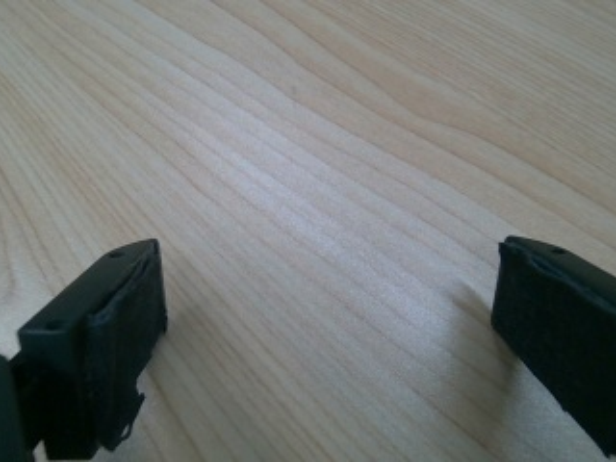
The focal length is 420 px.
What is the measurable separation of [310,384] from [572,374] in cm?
5.1

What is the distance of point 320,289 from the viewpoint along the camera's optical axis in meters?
0.106

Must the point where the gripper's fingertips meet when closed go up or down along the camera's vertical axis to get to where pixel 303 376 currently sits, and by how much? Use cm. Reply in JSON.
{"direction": "down", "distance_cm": 2.7}

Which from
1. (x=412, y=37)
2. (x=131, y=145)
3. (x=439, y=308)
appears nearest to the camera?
(x=439, y=308)

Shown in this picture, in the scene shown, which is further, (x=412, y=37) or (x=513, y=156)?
(x=412, y=37)

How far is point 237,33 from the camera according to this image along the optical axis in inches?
6.02

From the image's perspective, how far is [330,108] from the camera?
0.136 metres

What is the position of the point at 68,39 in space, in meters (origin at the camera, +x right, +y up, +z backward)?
(-0.088, 0.070, -0.149)

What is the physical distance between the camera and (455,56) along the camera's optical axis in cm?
15.1

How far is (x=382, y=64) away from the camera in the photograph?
0.483 ft

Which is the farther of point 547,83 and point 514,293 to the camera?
point 547,83

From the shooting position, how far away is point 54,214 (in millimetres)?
113

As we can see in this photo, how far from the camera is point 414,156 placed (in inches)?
5.04

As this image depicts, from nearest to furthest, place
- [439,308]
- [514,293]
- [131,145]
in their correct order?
1. [514,293]
2. [439,308]
3. [131,145]

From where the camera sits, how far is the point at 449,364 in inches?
3.88

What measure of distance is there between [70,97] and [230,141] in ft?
0.189

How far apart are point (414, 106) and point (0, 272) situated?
5.10 inches

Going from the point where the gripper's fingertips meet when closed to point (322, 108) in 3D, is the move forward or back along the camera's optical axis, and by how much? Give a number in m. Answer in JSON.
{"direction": "forward", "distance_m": 0.024}

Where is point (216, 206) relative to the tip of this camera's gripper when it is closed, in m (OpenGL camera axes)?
(-0.030, 0.013, -0.004)

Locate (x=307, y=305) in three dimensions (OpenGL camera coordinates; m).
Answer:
(0.000, -0.018, -0.104)

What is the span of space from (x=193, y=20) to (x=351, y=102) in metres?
0.071

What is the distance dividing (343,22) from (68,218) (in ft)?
0.389

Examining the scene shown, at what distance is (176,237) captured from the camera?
4.40 inches

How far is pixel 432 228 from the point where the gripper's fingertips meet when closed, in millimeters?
31

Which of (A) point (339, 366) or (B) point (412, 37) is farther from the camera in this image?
(B) point (412, 37)

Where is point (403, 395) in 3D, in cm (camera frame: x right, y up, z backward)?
(2.1, -3.7, -9.5)

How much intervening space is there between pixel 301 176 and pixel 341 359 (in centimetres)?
5.3
